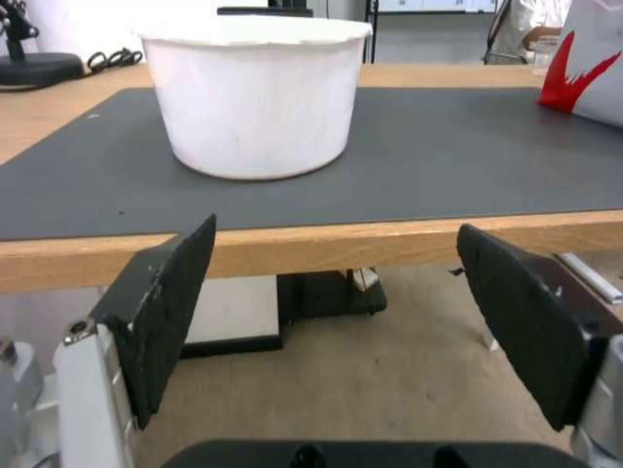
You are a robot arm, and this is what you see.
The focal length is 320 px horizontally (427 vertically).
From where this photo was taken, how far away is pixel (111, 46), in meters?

0.741 m.

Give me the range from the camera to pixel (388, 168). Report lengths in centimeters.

32.2 cm.

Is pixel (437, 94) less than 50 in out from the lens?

Yes.

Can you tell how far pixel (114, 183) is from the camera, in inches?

11.2 in.

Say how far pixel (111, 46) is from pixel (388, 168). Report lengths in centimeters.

74.6 cm.

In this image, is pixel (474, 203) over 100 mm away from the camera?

Yes.

